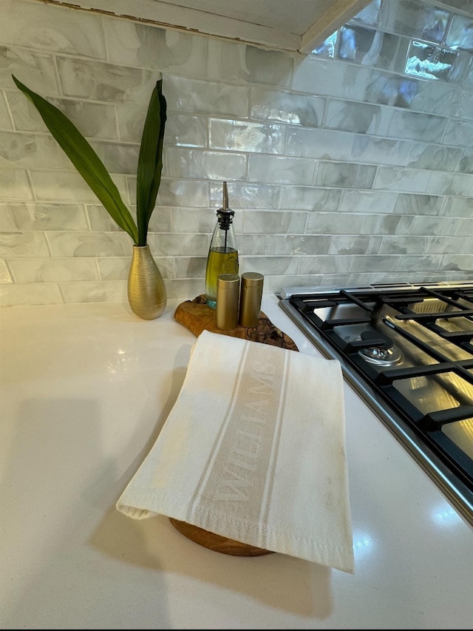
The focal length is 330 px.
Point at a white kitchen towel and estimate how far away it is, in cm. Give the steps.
Pixel: (254, 453)
Opposite edges: (188, 366), (352, 572)
Size in pixels = sqrt((352 - 188)**2 + (572 - 366)**2) = 263 px
True size ~ 31.8 cm
Depth = focal length * true size / size in pixels = 330 * 31.8 / 263 = 39.9 cm
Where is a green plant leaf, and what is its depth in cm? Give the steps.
Pixel: (83, 160)
Opposite edges: (12, 75), (137, 239)
Size in pixels = sqrt((137 - 12)**2 + (239 - 75)**2) = 206 px
True size ~ 34.7 cm
Depth = focal length * true size / size in pixels = 330 * 34.7 / 206 = 55.6 cm
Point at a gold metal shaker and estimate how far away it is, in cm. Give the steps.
Pixel: (227, 301)
Opposite edges: (226, 330), (228, 274)
Size in pixels = sqrt((228 - 226)**2 + (330 - 274)**2) = 56 px
True size ~ 10.5 cm
Depth = focal length * true size / size in pixels = 330 * 10.5 / 56 = 61.9 cm
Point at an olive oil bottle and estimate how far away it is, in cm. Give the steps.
Pixel: (220, 250)
Opposite edges: (211, 308), (226, 183)
Size in pixels = sqrt((226 - 211)**2 + (308 - 183)**2) = 126 px
True size ~ 25.8 cm
Depth = focal length * true size / size in pixels = 330 * 25.8 / 126 = 67.6 cm
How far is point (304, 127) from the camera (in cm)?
68.6
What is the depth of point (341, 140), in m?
0.716
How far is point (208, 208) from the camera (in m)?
0.709
